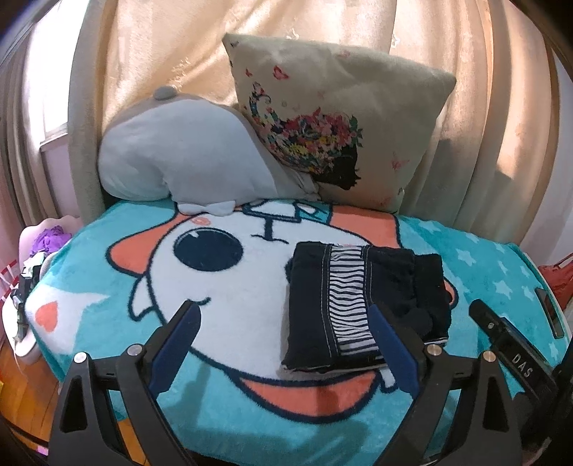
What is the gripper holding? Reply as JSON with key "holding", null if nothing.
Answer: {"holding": null}
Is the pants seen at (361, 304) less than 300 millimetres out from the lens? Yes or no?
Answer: Yes
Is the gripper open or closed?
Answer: Open
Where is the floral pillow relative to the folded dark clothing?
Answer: Behind it, on the bed
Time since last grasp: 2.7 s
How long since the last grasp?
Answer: 2.7 s
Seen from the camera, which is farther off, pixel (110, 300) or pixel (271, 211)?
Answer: Pixel (271, 211)
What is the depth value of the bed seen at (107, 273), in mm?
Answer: 219 millimetres
